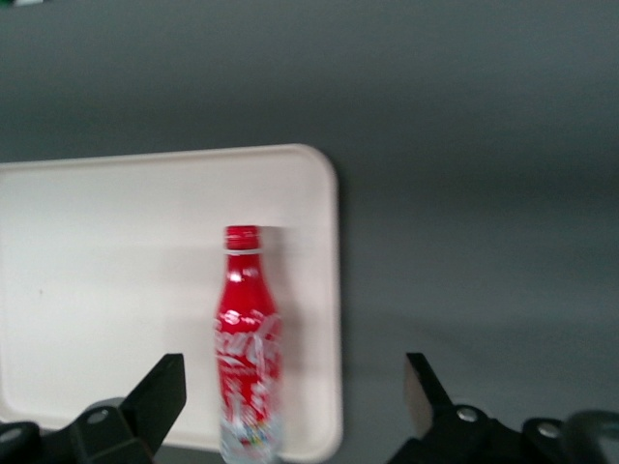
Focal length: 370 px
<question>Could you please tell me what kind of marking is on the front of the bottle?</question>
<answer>White lettering on red</answer>
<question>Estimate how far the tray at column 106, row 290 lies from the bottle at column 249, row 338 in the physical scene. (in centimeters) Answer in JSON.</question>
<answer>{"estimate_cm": 17.8}</answer>
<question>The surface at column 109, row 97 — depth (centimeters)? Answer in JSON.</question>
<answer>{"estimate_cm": 35.8}</answer>
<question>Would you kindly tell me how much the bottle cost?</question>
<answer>I'm sorry, but I can't tell the bottle's price from this photo.</answer>
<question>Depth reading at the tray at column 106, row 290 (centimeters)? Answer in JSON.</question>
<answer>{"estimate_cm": 36.6}</answer>
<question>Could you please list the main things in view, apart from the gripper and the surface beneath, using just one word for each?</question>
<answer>Bottle, tray</answer>
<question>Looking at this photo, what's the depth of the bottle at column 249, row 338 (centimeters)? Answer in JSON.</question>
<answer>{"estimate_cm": 28.2}</answer>
